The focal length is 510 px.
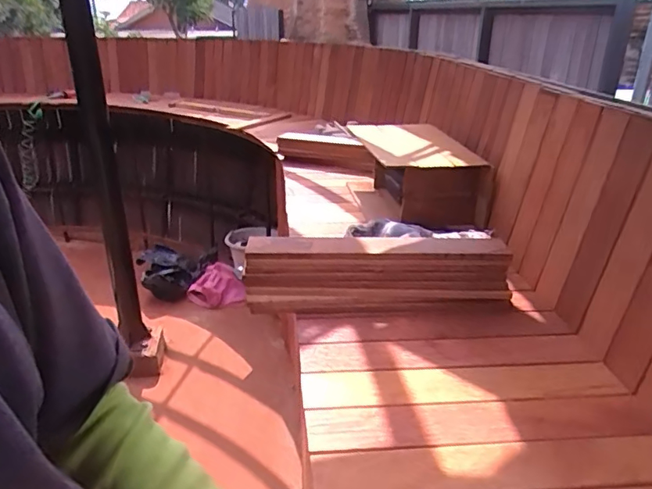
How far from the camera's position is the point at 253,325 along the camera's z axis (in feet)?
7.205

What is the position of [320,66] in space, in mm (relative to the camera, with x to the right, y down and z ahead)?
(-20, -716, 2055)

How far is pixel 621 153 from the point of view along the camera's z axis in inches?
29.77

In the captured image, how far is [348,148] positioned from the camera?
1488mm

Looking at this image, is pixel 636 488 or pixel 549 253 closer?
pixel 636 488

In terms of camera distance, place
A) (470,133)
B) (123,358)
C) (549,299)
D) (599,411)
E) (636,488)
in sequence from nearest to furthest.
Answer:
(123,358)
(636,488)
(599,411)
(549,299)
(470,133)

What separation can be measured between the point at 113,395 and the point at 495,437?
1.381 feet

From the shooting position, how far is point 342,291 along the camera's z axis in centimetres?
80.5

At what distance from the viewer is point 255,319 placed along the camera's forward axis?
7.190 ft

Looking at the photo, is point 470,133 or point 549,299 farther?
point 470,133

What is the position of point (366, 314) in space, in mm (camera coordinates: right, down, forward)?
(63, 109, 799)

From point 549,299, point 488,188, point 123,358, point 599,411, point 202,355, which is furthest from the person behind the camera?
point 202,355

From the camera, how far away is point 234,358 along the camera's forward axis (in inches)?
78.11

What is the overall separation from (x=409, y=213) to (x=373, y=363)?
506mm

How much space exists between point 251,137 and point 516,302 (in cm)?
130.9

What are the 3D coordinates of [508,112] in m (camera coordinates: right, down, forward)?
(0.401, -0.289, 1.125)

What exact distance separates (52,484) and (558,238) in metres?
0.868

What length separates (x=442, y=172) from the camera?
1050 millimetres

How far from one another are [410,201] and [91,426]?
0.870 meters

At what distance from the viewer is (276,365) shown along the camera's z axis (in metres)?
2.069

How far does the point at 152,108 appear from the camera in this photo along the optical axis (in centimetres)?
238.0

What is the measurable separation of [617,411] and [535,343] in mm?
151

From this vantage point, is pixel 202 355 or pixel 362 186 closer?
pixel 362 186
